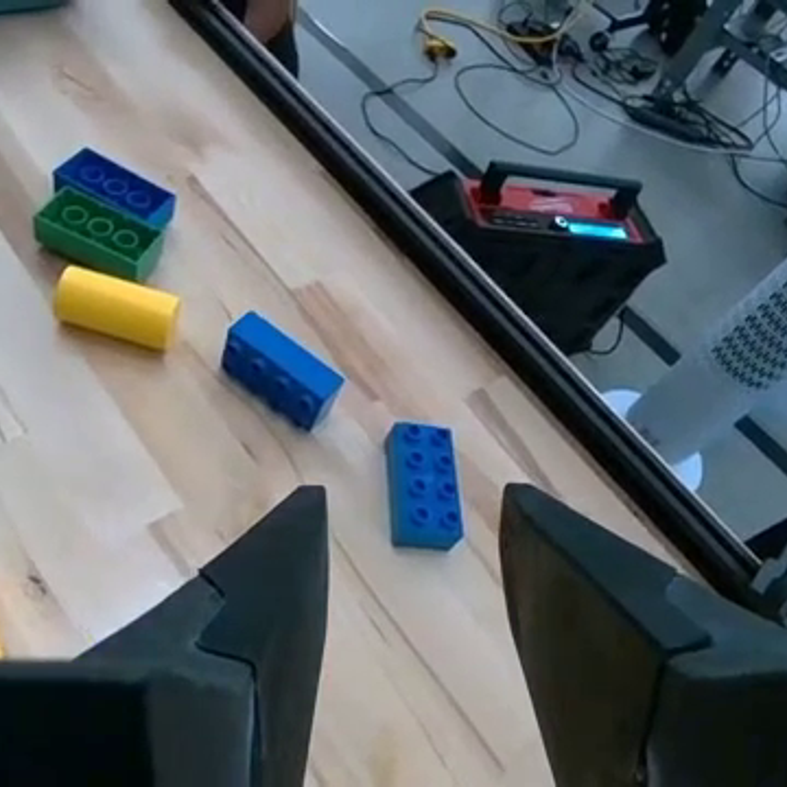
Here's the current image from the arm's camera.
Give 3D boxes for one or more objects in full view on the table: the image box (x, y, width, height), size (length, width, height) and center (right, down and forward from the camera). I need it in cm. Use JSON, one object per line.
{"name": "blue toy brick", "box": [385, 422, 78, 129], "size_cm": [6.5, 3.3, 2.3], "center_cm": [1.4, 5.1, 37.5]}
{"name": "yellow cylinder block", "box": [52, 265, 127, 85], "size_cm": [6.2, 2.2, 2.9], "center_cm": [-14.6, -4.2, 36.9]}
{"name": "blue toy brick", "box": [221, 313, 122, 118], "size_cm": [6.4, 2.3, 3.3], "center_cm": [-6.1, -0.8, 37.9]}
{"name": "blue toy brick", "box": [52, 149, 123, 81], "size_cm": [6.9, 3.4, 2.4], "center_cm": [-16.7, -11.9, 42.0]}

